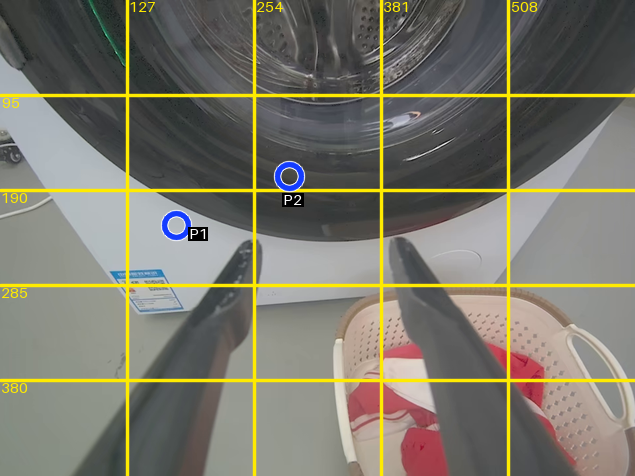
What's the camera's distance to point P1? ~41.3 centimetres
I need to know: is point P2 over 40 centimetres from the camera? No
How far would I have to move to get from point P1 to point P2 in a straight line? ~17.7 centimetres
